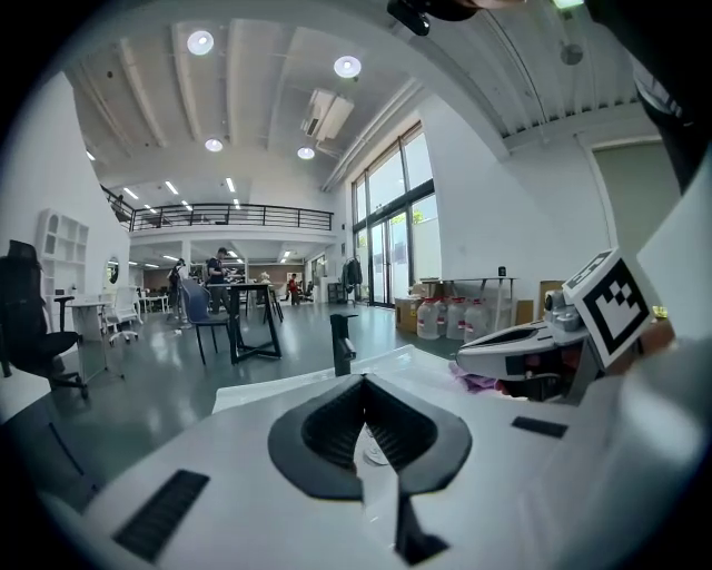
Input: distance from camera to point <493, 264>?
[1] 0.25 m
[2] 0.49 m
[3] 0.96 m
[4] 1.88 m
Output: [4] 1.88 m
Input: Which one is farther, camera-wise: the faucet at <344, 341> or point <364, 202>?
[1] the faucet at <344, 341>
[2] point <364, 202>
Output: [2] point <364, 202>
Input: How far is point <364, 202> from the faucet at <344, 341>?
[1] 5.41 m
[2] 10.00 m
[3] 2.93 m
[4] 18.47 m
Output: [1] 5.41 m
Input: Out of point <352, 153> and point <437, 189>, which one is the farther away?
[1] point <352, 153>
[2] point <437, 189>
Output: [1] point <352, 153>
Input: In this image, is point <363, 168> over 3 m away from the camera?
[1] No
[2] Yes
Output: [2] Yes
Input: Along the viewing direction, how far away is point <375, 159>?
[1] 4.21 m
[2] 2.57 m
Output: [1] 4.21 m
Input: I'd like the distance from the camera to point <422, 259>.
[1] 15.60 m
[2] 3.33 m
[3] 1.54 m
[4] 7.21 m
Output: [2] 3.33 m
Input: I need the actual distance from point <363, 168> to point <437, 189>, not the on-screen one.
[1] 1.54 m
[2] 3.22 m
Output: [2] 3.22 m
